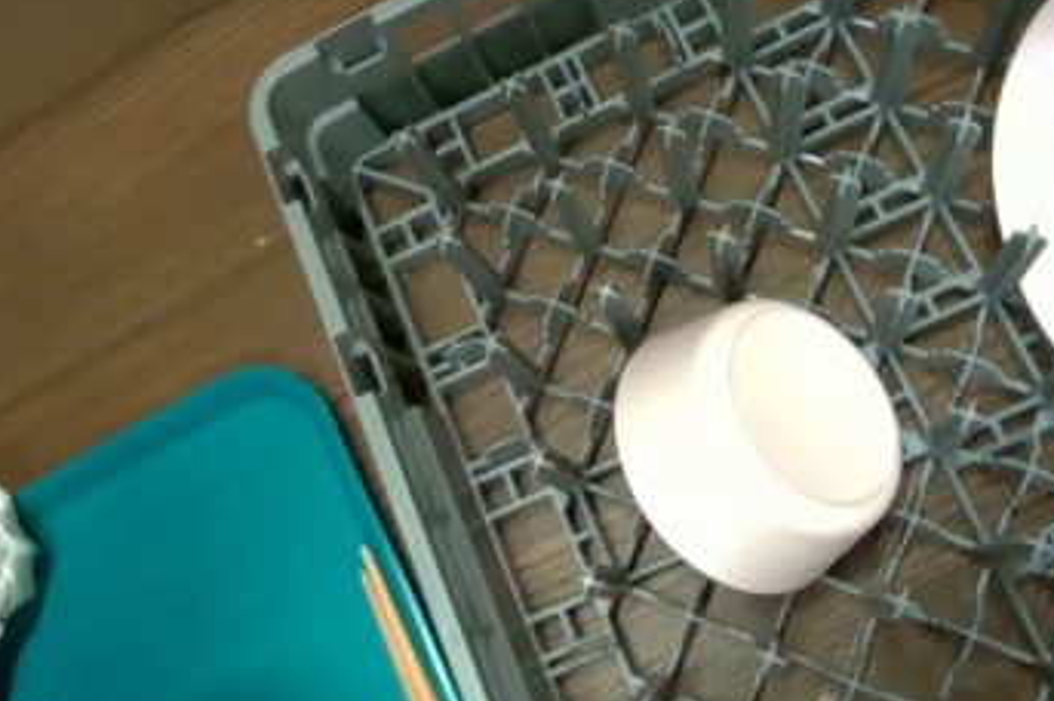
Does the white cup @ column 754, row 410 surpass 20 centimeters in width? No.
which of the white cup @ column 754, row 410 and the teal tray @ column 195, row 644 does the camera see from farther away The teal tray.
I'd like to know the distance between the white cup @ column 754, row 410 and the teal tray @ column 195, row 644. Roughly 32.8 centimeters.
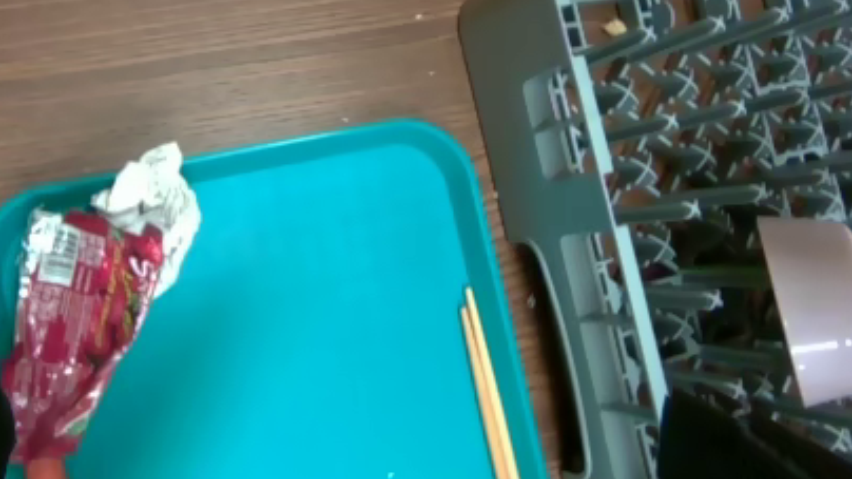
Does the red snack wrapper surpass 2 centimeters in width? Yes.
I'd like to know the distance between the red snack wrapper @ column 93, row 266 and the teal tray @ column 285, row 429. Roughly 14.9 centimeters.
